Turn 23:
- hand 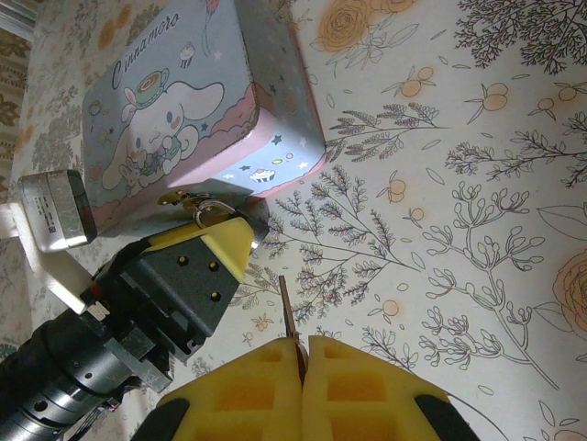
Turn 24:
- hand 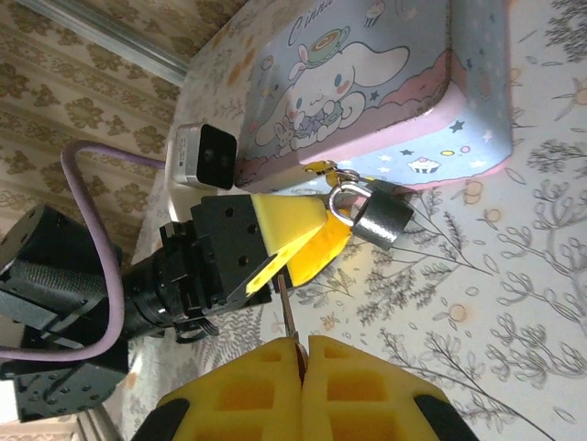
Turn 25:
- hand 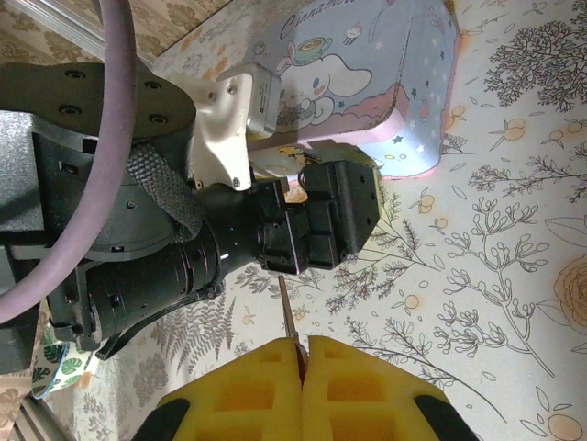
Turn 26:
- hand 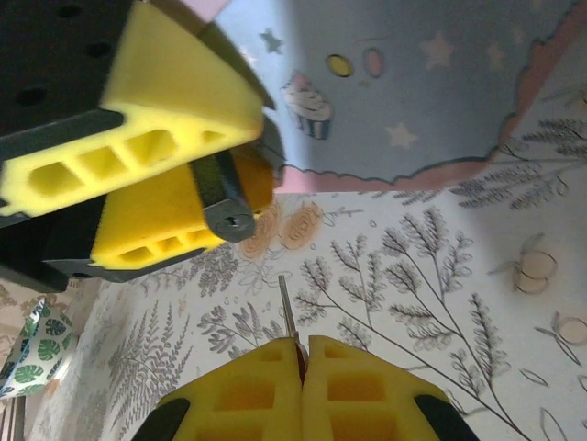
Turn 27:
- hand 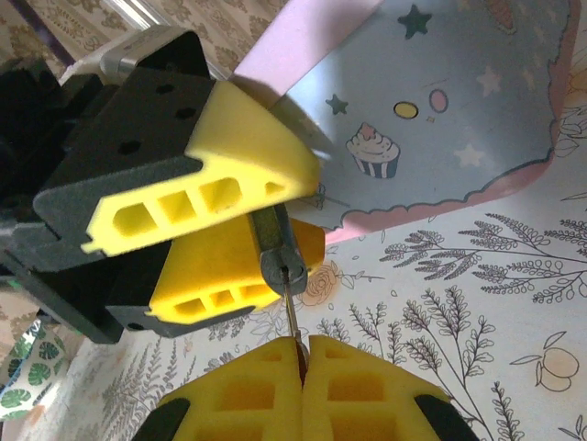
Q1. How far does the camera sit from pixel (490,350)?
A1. roughly 12.7 cm

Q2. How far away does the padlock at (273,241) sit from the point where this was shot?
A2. roughly 10.2 cm

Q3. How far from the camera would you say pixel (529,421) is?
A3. roughly 10.8 cm

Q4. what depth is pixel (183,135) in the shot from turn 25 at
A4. roughly 12.7 cm

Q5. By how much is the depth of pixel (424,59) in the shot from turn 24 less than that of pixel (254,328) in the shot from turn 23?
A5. 10.2 cm

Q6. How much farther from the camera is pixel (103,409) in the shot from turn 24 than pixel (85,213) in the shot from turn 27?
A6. 51.6 cm

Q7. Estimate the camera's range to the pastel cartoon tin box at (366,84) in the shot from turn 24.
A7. roughly 18.0 cm

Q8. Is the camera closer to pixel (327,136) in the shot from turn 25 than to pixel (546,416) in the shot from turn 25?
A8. nope

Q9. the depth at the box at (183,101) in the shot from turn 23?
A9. roughly 21.4 cm

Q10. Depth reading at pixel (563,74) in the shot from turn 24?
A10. roughly 18.1 cm

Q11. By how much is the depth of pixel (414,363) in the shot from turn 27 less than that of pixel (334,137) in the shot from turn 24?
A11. 4.5 cm

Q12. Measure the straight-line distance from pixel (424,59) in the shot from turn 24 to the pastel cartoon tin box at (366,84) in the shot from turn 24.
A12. roughly 3.2 cm

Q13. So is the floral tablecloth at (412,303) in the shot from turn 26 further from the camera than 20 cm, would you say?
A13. nope

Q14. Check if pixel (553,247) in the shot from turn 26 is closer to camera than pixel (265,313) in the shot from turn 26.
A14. yep

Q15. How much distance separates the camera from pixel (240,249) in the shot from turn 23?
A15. roughly 21.5 cm

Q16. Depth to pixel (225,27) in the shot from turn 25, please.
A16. roughly 58.7 cm

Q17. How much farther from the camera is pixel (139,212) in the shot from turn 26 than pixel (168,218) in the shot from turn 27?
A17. 2.7 cm

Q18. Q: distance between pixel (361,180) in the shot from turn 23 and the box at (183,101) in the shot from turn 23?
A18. roughly 11.8 cm

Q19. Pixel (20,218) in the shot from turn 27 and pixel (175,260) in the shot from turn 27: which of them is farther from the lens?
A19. pixel (175,260) in the shot from turn 27

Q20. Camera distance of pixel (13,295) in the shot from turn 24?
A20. roughly 20.4 cm

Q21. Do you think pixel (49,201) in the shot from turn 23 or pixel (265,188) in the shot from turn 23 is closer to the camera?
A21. pixel (49,201) in the shot from turn 23

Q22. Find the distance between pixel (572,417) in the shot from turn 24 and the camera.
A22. roughly 14.2 cm

